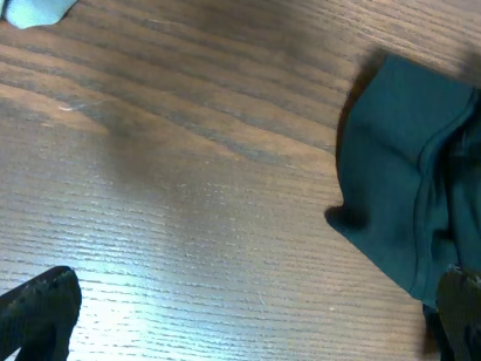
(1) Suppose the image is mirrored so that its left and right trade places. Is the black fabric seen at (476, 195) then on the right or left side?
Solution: Left
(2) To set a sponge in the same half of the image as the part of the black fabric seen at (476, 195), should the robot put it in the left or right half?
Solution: Right
